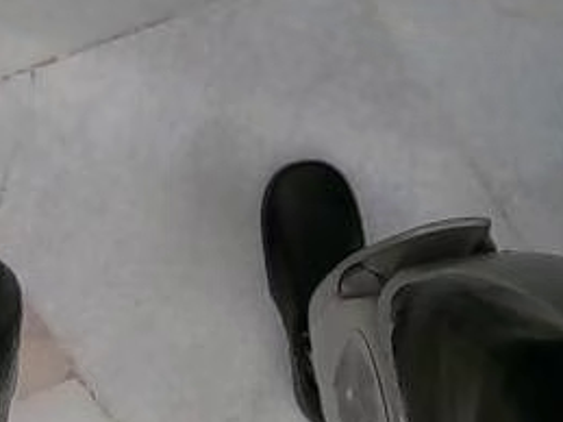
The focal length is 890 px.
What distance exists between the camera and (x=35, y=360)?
0.633m

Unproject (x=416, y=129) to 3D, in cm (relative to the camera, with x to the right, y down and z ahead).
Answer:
(9.2, -5.6, 64.6)

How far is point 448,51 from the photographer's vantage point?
0.644 meters

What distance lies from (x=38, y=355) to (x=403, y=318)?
22.41 inches

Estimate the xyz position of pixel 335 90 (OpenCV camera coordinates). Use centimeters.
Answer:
(3.6, -8.3, 63.8)

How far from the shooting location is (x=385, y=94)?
64.2 cm

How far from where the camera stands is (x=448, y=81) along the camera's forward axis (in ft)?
2.118

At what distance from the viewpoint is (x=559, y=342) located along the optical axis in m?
0.082

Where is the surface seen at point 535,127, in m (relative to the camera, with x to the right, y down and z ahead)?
(0.173, -0.057, 0.654)

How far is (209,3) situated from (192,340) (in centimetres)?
23.9

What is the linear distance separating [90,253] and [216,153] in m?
0.115

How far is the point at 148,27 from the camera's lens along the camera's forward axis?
62.4 cm

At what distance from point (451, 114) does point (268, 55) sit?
0.133 meters

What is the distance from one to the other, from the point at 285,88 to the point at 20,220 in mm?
211

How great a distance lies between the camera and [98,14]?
62.0cm

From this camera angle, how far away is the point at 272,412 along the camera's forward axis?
647mm

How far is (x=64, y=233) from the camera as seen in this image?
628 mm

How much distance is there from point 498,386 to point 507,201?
59.3cm
